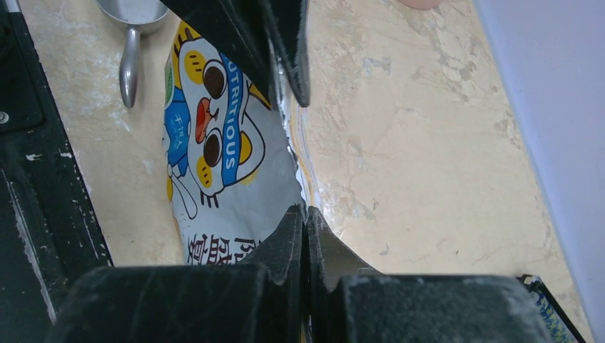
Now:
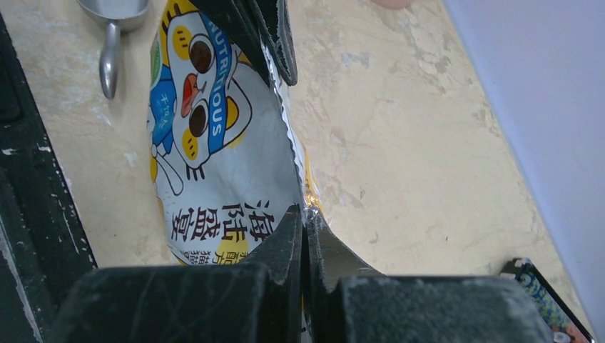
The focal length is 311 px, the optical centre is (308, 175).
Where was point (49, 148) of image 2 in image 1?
[70, 154]
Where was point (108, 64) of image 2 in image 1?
[127, 73]
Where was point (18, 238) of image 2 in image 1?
[41, 242]
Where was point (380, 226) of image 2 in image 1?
[391, 238]
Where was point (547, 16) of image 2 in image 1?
[586, 26]
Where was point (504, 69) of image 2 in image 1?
[532, 78]
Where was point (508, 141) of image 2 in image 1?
[529, 153]
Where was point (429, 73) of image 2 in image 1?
[452, 79]
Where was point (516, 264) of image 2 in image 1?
[526, 281]
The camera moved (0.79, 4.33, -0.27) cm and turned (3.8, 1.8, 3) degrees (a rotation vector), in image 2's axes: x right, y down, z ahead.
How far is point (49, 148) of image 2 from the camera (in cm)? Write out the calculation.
In image 1: (70, 154)
Lens distortion: small
Corrected for the turn = (70, 154) rotated by (-3.8, -1.8, -3) degrees = (54, 187)
Shift in y = 187 − 148 = 39 px
Pixels from centre = 187 − 175 = 12 px
Depth = (focal length × move down − pixels from centre × move ahead) / shift = (311 × 4.33 − 12 × (-0.27)) / 39 = (1346.63 − (-3.24)) / 39 = 1349.87 / 39 = 34.6 cm
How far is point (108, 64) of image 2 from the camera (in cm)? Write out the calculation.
In image 1: (127, 73)
Lens distortion: small
Corrected for the turn = (127, 73) rotated by (-3.8, -1.8, -3) degrees = (113, 103)
Shift in y = 103 − 64 = 39 px
Pixels from centre = 103 − 175 = -72 px
Depth = (focal length × move down − pixels from centre × move ahead) / shift = (311 × 4.33 − (-72) × (-0.27)) / 39 = (1346.63 − 19.44) / 39 = 1327.19 / 39 = 34.0 cm
